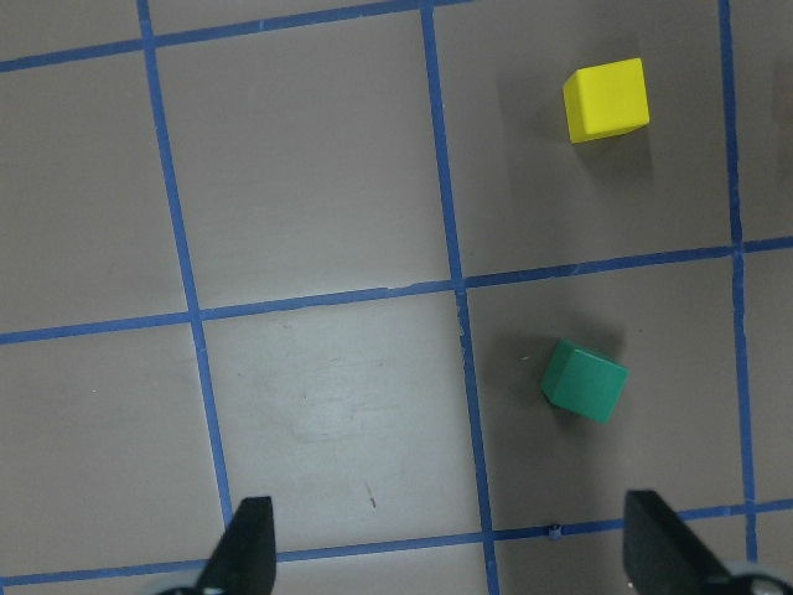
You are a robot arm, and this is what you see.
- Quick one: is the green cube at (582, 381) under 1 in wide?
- No.
